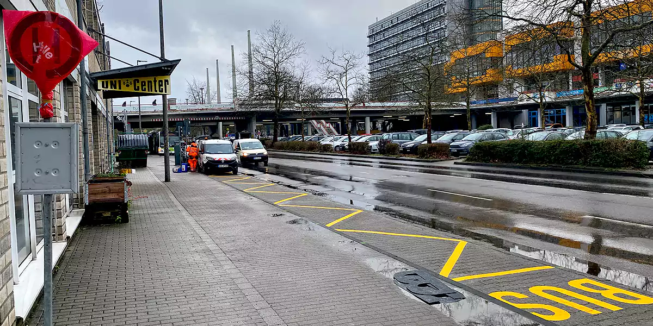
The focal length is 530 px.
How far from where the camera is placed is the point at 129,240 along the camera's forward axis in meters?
9.01

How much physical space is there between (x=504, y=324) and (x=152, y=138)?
187 ft

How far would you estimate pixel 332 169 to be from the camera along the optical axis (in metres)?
25.9

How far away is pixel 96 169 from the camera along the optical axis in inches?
717

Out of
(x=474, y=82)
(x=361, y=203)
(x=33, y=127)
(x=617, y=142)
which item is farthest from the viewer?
(x=474, y=82)

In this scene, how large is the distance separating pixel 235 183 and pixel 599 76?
119 feet

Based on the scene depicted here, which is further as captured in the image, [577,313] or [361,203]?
[361,203]

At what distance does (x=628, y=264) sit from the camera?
7.19 meters

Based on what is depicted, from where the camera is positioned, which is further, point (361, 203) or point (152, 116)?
point (152, 116)

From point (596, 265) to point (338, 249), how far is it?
3681 mm

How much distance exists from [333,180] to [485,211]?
363 inches

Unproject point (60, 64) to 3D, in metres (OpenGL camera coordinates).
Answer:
(-2.12, 0.79, -4.19)

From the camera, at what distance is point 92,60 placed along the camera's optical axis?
16125 millimetres

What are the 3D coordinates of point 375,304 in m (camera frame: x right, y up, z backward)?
(0.53, -1.52, -5.65)

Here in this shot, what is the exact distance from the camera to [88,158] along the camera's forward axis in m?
12.9

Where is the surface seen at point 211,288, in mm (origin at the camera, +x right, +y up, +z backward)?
(-1348, -1476, -6172)

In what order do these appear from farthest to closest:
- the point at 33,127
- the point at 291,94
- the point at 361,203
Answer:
1. the point at 291,94
2. the point at 361,203
3. the point at 33,127

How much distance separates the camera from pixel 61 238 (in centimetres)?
816

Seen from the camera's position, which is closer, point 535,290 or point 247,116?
point 535,290

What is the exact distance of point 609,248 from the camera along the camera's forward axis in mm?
8141

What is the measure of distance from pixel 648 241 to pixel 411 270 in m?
4.32

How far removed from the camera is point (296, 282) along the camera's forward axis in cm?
648

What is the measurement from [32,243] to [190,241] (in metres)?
2.70
